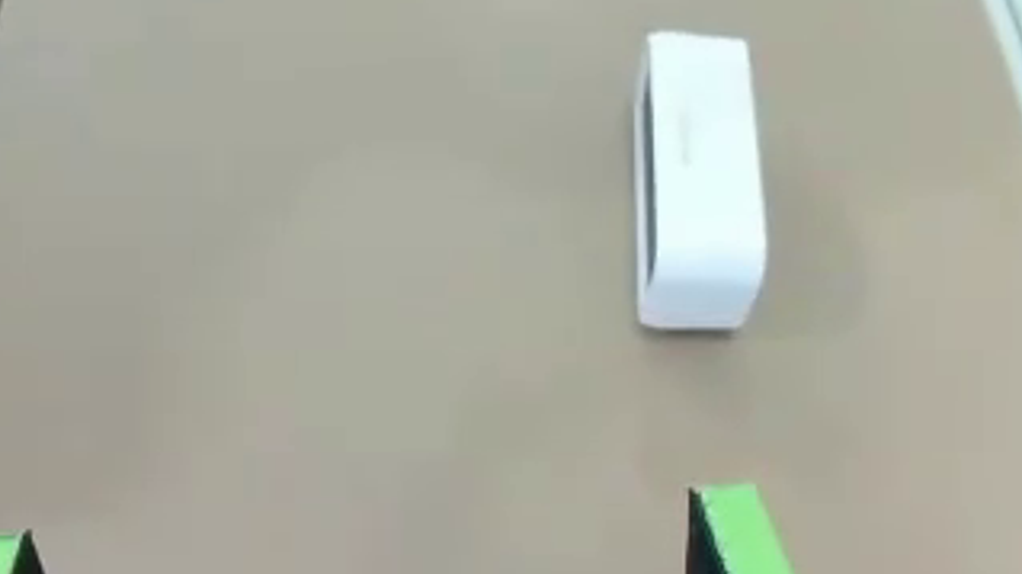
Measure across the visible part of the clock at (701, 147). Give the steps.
True size: about 14.0 cm
Edge pixels: (701, 36), (701, 331)
Size in pixels = 331 - 36 = 295 px
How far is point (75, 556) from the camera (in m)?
0.50
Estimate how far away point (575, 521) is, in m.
0.49
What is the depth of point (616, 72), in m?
0.62
